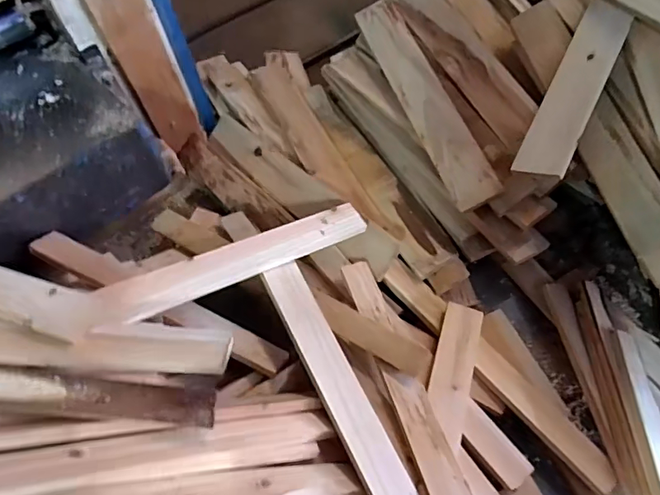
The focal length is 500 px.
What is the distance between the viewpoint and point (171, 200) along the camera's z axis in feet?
3.161

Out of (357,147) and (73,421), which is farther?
(357,147)

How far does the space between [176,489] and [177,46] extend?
69.6 centimetres

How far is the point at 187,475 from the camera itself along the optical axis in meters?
0.524

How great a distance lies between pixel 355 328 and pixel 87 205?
1.319 feet

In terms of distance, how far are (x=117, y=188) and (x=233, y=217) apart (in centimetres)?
16.1

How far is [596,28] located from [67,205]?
0.825m

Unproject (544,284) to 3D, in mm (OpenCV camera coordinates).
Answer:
(353, 60, 774)

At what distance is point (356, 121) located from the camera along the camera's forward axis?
1.006m

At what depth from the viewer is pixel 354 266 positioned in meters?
0.755

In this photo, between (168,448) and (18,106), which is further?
(18,106)

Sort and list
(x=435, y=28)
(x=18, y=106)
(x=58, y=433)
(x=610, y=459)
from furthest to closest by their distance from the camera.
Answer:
(x=435, y=28)
(x=18, y=106)
(x=610, y=459)
(x=58, y=433)

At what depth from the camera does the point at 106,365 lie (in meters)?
0.548

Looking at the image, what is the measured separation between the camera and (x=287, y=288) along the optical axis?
0.678 m

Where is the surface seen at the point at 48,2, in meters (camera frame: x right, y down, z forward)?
(-0.361, -0.318, 0.734)

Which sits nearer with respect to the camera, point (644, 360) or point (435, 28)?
point (644, 360)

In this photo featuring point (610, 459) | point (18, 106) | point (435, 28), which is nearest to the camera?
point (610, 459)

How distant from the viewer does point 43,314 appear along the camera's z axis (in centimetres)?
55.2

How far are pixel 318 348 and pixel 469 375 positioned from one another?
0.220 metres

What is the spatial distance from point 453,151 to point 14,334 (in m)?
0.635

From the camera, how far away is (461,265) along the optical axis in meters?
0.783

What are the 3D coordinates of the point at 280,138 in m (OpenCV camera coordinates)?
(-0.087, -0.201, 0.964)

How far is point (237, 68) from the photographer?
1.090 meters
